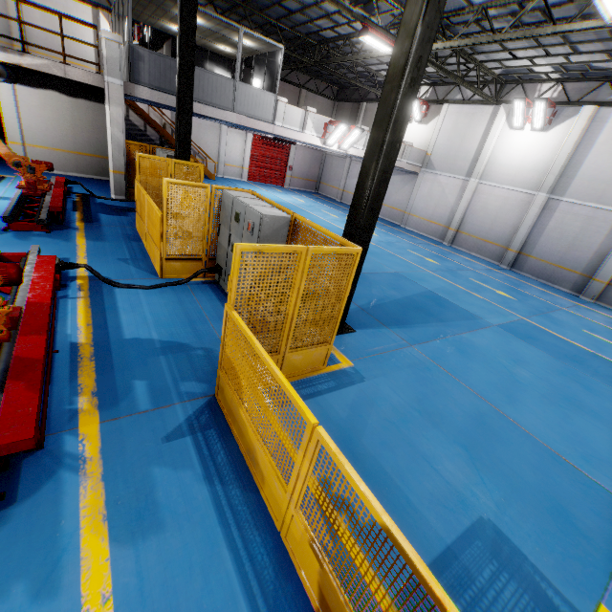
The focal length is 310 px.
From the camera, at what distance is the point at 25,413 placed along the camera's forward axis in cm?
287

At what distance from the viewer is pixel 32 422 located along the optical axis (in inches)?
110

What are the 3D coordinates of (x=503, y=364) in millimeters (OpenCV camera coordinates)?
(4585, 1366, 7105)

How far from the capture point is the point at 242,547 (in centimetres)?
283

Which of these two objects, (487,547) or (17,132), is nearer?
(487,547)

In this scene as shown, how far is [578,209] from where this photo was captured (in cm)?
1480

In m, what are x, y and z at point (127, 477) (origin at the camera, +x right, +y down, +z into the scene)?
(-1.84, 1.77, 3.15)

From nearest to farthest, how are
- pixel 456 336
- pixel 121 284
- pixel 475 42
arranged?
pixel 121 284 < pixel 456 336 < pixel 475 42

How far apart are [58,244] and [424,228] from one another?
20576 mm

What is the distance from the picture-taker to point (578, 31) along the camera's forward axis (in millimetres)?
8711

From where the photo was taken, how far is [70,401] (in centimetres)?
379

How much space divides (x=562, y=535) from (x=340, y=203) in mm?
27112

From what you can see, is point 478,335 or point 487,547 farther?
point 478,335

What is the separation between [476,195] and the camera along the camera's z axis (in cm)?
1858

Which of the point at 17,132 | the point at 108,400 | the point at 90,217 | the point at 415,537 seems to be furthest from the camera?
the point at 17,132

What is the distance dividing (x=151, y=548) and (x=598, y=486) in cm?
588

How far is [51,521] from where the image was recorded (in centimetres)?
269

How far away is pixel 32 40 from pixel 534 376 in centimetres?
2819

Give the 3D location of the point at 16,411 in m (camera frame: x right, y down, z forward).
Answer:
(-2.71, 0.99, 2.87)

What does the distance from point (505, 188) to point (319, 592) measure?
67.5ft

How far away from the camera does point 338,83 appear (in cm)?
2622

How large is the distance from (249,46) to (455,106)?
1297cm

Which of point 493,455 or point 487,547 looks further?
point 493,455
